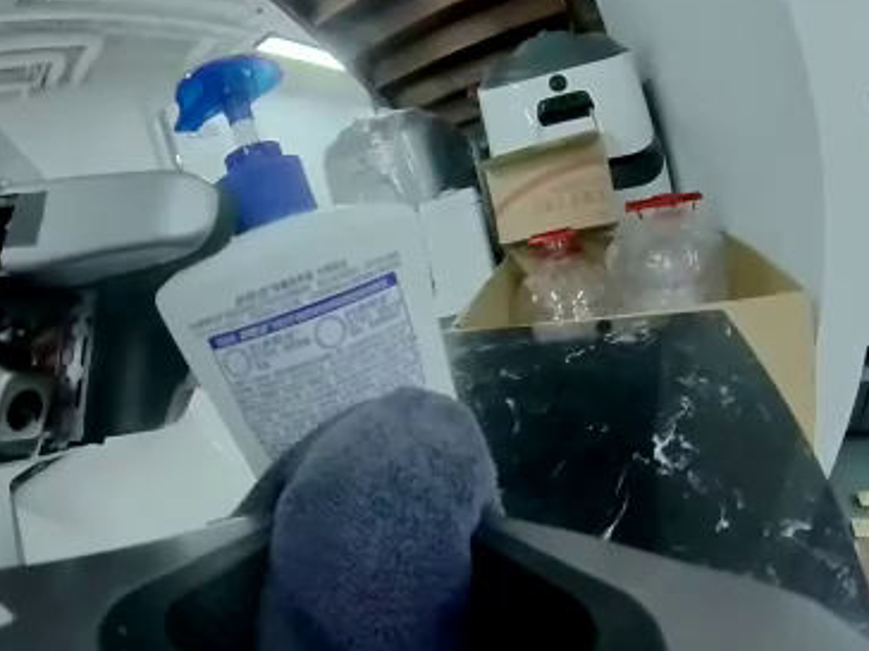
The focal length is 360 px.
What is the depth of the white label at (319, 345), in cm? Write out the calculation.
Physical span ≈ 6.1 cm
Opposite edges: (230, 389), (406, 304)
Apparent span = sqrt((406 - 230)^2 + (389 - 304)^2) = 195 px
Depth = focal length * physical span / apparent span = 360 * 6.1 / 195 = 11.3 cm
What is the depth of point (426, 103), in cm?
199.7
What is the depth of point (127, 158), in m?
1.920
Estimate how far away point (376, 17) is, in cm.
152.1
